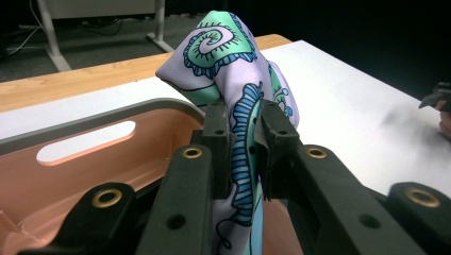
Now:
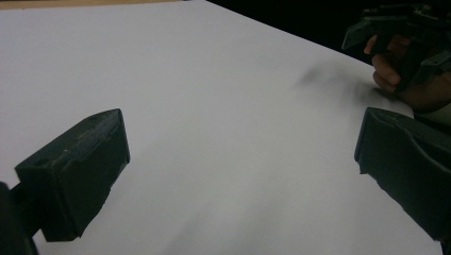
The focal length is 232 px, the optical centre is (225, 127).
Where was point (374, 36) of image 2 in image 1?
[444, 101]
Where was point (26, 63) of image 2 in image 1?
hidden
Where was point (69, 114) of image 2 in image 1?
hidden
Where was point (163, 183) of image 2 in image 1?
hidden
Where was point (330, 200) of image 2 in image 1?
hidden
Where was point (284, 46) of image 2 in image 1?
[369, 89]
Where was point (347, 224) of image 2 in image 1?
hidden
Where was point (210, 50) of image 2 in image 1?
[322, 93]
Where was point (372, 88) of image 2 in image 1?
[437, 132]
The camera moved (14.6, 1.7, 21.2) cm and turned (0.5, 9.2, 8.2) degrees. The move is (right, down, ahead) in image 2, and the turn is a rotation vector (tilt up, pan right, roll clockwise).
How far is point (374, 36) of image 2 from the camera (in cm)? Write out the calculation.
Match in image 1: (444, 101)
Lens distortion: small
Corrected for the turn = (444, 101) rotated by (-0.5, -9.2, -8.2) degrees = (377, 81)
Parallax in y = 81 - 36 = 45 px
Pixels from centre = 81 - 127 = -46 px
Depth = (focal length * move down - pixels from centre * move ahead) / parallax = (232 * 1.7 - (-46) * 21.2) / 45 = (394.4 - (-975.2)) / 45 = 1369.6 / 45 = 30.4 cm
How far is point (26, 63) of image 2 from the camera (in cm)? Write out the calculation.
Match in image 1: hidden, so can't triangulate
Estimated depth ~ 21.4 cm
